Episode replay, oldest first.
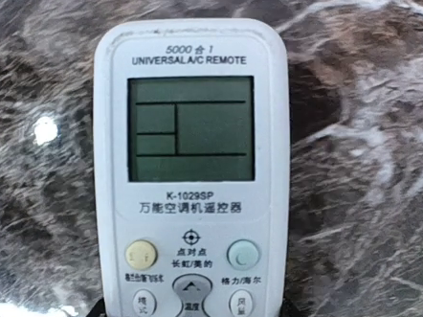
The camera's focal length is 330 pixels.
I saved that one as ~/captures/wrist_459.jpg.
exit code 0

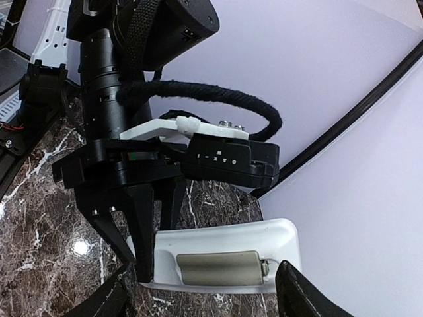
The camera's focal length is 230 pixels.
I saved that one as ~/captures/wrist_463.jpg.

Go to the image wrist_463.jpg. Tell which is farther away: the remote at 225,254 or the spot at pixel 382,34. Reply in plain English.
The spot at pixel 382,34, I'd say.

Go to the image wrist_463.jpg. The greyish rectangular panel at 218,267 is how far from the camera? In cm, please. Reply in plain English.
It's about 12.6 cm away.

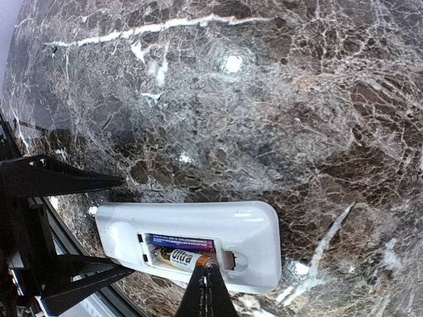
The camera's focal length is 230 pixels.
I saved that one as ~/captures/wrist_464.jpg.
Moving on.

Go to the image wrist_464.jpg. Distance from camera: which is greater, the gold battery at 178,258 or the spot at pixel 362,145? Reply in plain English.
It would be the gold battery at 178,258.

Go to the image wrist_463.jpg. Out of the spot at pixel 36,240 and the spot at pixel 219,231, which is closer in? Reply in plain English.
The spot at pixel 219,231, it seems.

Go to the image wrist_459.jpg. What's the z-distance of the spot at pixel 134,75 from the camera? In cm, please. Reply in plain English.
Its depth is about 7.5 cm.

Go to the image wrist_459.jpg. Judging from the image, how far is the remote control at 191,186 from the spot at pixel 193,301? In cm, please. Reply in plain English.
That's roughly 3.0 cm.

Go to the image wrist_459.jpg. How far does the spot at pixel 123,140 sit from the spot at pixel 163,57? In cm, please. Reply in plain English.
I get 2.2 cm.

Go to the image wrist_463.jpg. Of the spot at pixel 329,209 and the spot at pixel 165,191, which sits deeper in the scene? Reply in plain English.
The spot at pixel 329,209 lies farther out.

